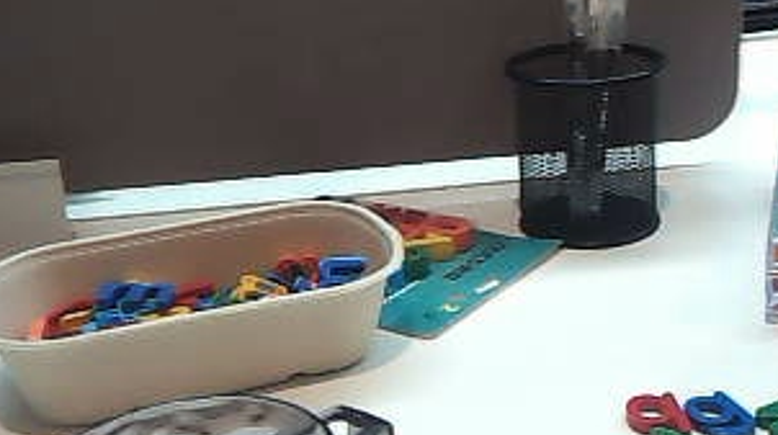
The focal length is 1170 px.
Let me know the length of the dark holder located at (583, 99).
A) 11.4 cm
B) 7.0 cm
A) 11.4 cm
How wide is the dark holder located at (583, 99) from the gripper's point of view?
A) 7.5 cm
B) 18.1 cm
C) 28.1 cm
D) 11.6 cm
A) 7.5 cm
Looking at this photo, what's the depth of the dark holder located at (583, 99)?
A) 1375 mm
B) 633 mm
B) 633 mm
